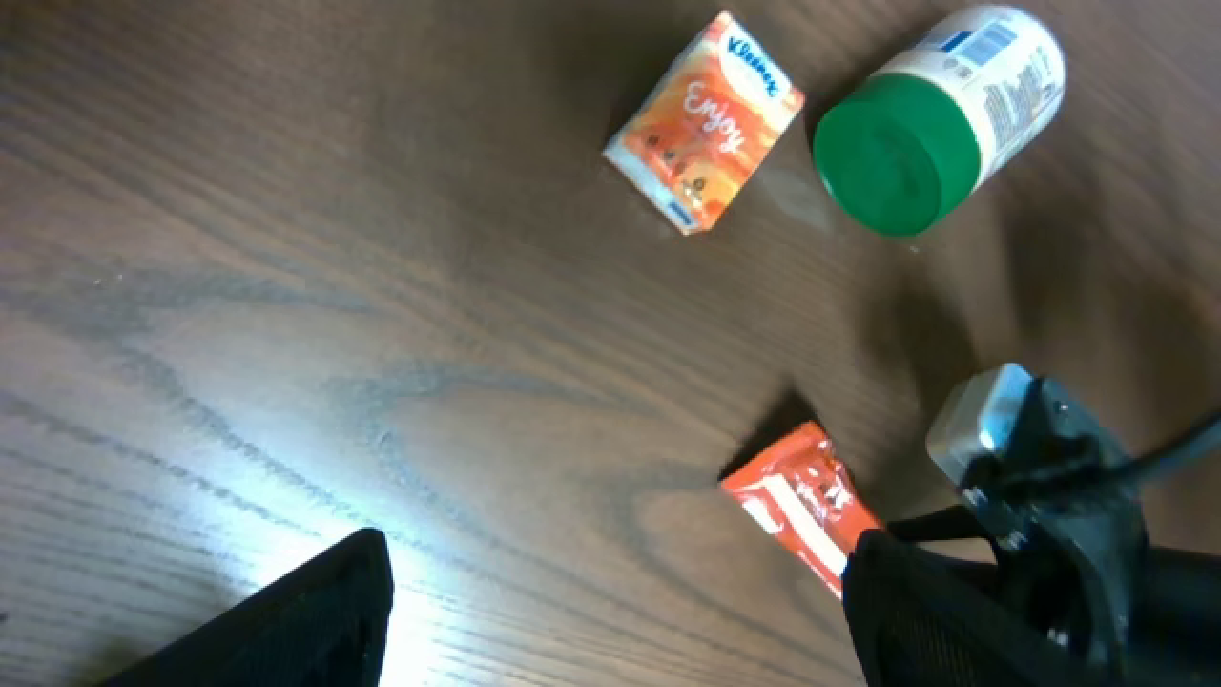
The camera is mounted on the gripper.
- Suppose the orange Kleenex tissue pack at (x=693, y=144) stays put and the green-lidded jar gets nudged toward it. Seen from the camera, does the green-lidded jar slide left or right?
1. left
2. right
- 1
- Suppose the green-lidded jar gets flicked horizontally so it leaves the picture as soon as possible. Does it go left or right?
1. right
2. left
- 1
